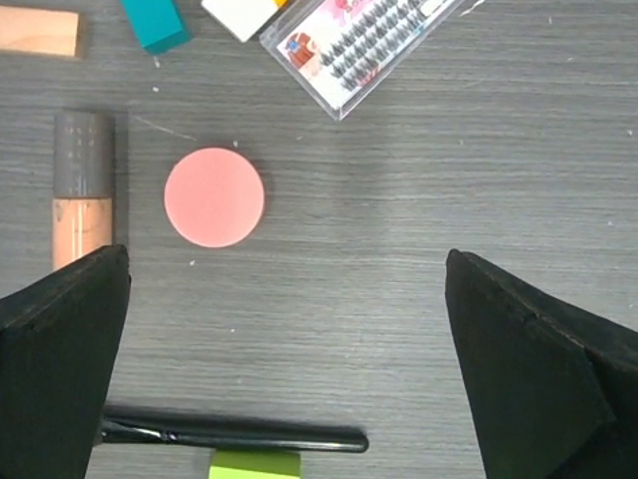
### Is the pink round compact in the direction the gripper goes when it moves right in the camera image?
no

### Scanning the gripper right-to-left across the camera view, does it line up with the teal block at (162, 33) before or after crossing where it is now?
after

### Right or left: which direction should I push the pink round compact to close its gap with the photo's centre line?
right

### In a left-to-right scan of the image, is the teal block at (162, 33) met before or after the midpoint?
before

